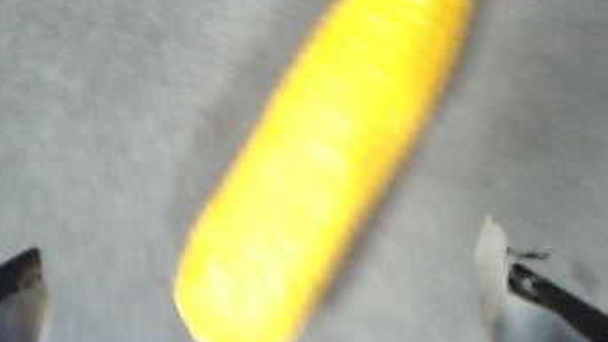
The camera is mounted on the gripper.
Question: How far is the corn from my fingertips?
A: 0.6 inches
B: 2.0 inches
C: 1.1 inches
D: 3.7 inches
Answer: D

